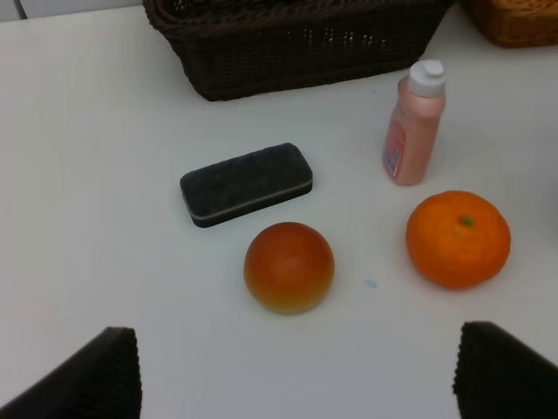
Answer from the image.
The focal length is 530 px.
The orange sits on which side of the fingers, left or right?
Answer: Right.
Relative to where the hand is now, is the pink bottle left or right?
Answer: Right.
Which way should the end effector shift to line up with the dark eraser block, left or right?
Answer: Left.
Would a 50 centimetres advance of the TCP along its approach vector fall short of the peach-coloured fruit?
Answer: No.
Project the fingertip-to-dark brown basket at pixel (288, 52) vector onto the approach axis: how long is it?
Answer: Around 39 centimetres.
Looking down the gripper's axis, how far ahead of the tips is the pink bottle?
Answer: Around 28 centimetres.
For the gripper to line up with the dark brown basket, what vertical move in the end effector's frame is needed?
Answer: 2 centimetres up.
